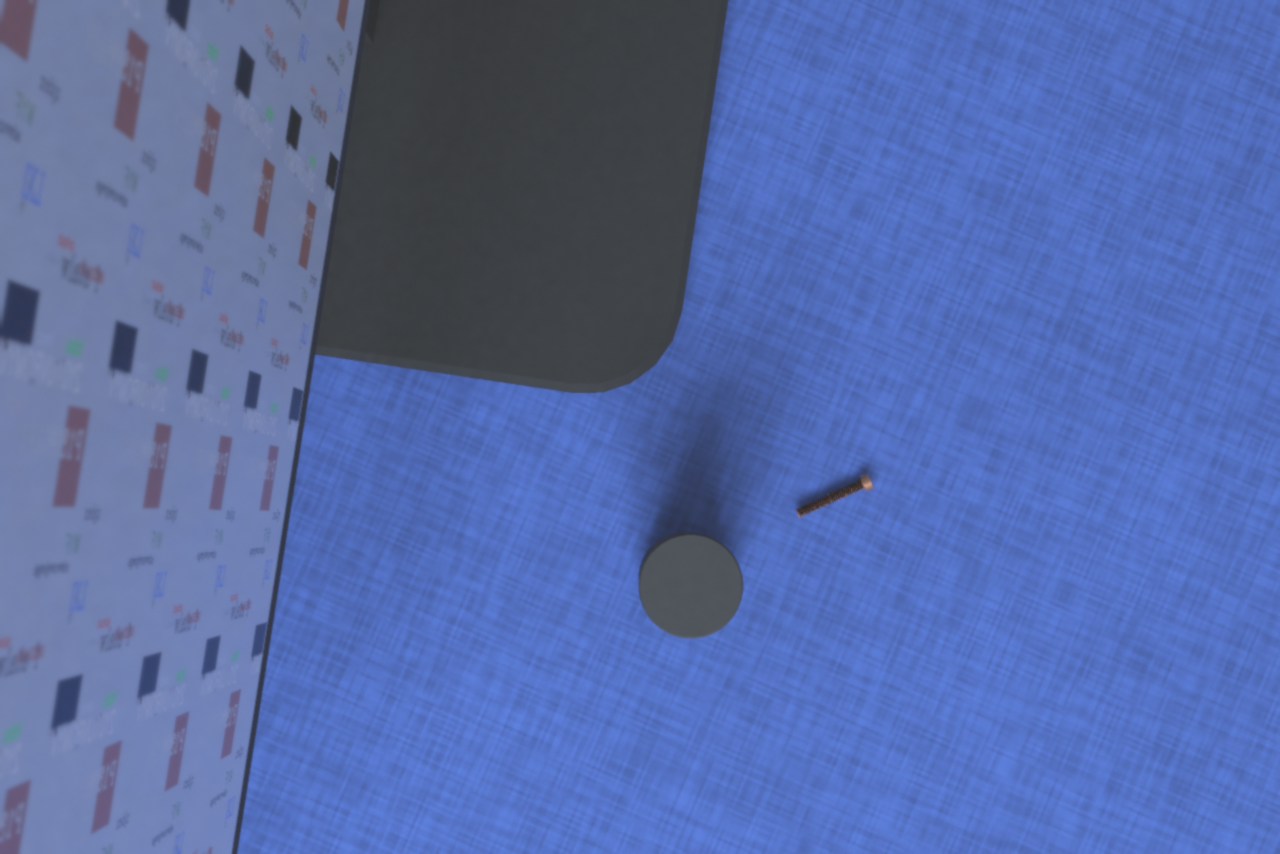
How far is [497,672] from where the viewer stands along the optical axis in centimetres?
56.0

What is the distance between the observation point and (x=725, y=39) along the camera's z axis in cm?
56.7

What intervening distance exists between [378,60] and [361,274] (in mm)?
56

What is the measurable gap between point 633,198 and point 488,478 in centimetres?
8.3

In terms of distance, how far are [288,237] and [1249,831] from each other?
0.995ft

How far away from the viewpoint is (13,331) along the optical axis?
0.834 feet

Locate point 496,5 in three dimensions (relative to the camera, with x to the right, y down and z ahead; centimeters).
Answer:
(-3.8, -11.1, 55.8)

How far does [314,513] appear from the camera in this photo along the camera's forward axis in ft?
1.843

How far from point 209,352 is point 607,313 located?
7.89 inches

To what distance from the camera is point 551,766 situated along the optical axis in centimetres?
55.9

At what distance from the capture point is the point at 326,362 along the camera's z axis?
0.564 meters

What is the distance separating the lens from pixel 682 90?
0.557 m

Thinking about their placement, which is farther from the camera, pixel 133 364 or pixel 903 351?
pixel 903 351

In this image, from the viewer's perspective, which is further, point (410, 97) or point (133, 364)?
point (410, 97)

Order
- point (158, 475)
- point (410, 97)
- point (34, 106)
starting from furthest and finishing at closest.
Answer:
point (410, 97) → point (158, 475) → point (34, 106)

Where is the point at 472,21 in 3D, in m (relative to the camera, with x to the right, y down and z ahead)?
(-0.044, -0.106, 0.557)

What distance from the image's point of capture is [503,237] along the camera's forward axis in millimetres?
555
